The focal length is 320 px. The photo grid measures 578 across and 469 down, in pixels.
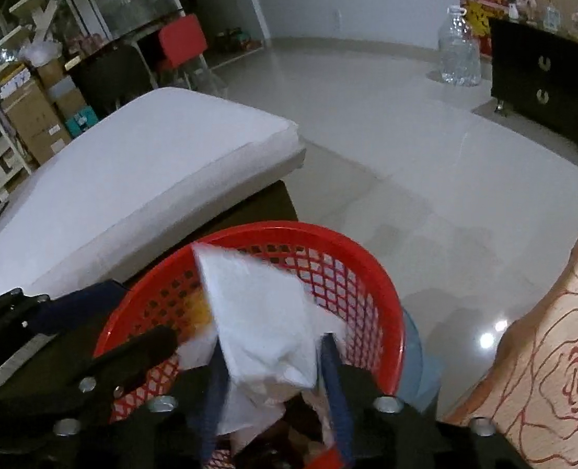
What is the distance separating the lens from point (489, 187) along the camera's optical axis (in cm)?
85.8

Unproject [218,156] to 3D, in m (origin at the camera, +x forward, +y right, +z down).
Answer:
(0.449, -0.101, -0.113)

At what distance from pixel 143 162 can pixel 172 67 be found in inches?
71.87

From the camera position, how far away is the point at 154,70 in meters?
2.01

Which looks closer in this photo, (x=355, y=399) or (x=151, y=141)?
(x=355, y=399)

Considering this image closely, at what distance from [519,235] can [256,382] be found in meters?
0.88

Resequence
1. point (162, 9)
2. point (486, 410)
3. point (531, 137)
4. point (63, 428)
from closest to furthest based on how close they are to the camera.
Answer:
point (63, 428)
point (486, 410)
point (531, 137)
point (162, 9)

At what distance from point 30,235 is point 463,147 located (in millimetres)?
1291

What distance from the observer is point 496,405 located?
0.530 feet

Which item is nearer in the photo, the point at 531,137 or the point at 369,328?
the point at 369,328

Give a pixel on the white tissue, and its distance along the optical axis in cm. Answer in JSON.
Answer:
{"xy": [263, 326], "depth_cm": 11.9}

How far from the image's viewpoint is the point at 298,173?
1156 mm

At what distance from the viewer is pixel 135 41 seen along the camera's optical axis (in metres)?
1.81

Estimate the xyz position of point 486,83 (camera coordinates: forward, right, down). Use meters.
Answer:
(1.363, 1.061, -0.843)

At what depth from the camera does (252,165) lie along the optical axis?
467 mm

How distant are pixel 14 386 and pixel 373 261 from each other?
0.65m

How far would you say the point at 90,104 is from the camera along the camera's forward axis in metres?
1.90

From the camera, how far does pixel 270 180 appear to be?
51.1 cm
